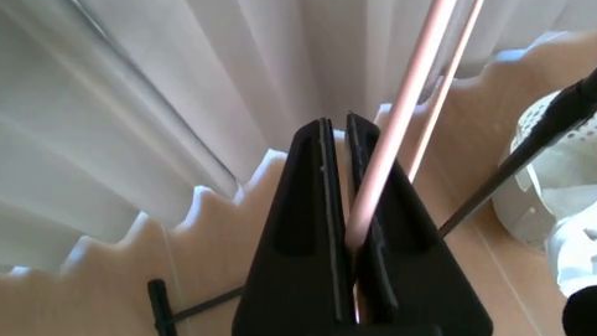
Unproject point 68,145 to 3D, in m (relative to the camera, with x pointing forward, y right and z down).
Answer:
(0.726, -0.410, -0.041)

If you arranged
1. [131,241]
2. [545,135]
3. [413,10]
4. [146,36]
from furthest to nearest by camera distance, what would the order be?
1. [131,241]
2. [413,10]
3. [146,36]
4. [545,135]

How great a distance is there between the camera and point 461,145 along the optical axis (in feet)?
3.78

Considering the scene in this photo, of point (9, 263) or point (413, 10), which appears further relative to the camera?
point (9, 263)

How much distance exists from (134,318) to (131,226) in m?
0.25

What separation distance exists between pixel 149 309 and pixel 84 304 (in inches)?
7.54

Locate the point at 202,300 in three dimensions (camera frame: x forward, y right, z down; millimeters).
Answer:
(1111, -258, 357)

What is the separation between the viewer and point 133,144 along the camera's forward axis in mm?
845

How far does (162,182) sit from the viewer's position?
1.02 m

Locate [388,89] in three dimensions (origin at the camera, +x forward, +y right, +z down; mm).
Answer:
(995, 224, -195)

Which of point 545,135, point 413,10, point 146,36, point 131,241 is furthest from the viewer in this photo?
point 131,241

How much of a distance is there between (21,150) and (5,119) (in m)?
0.10

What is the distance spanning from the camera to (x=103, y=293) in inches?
45.23

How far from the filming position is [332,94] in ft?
3.06

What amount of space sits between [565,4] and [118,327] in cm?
144.2

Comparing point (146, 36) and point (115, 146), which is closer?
point (146, 36)

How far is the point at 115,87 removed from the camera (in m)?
0.67

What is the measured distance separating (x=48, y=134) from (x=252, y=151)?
1.604 feet

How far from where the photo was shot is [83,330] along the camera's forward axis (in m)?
1.12

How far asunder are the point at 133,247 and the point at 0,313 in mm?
402

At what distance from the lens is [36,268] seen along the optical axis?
1.12 meters

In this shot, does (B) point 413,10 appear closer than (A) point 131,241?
Yes

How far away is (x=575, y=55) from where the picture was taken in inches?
47.10
